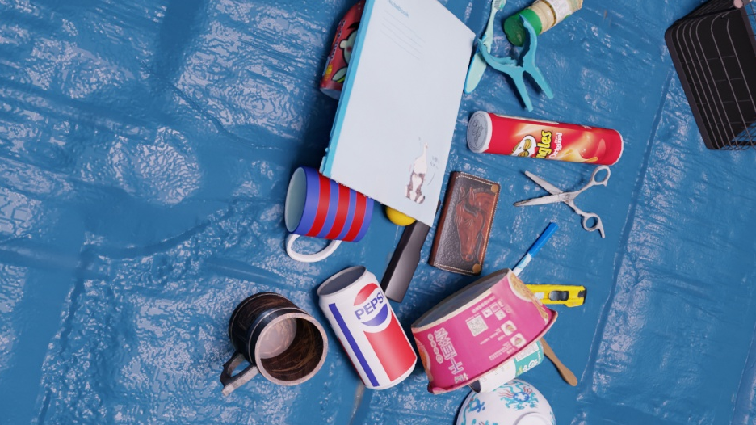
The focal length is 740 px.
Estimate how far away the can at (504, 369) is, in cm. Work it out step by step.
Edge pixels: (476, 391), (542, 347)
Actual size across the line of sight: about 10.3 cm
Size in pixels = sqrt((542 - 476)^2 + (391 - 347)^2) = 79 px
Distance = focal length * actual size / size in pixels = 740 * 10.3 / 79 = 96.5 cm
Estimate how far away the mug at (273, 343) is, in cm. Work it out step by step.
Edge pixels: (230, 340), (327, 340)
Actual size across the line of sight: about 10.2 cm
Size in pixels = 327 - 230 = 97 px
Distance = focal length * actual size / size in pixels = 740 * 10.2 / 97 = 77.8 cm
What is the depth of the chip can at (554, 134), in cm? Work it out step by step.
Edge pixels: (466, 130), (623, 146)
Actual size across the line of sight: about 20.5 cm
Size in pixels = sqrt((623 - 466)^2 + (146 - 130)^2) = 158 px
Distance = focal length * actual size / size in pixels = 740 * 20.5 / 158 = 96.0 cm
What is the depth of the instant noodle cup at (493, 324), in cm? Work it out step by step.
Edge pixels: (428, 389), (557, 312)
Actual size across the line of sight: about 17.7 cm
Size in pixels = sqrt((557 - 428)^2 + (389 - 312)^2) = 150 px
Distance = focal length * actual size / size in pixels = 740 * 17.7 / 150 = 87.3 cm
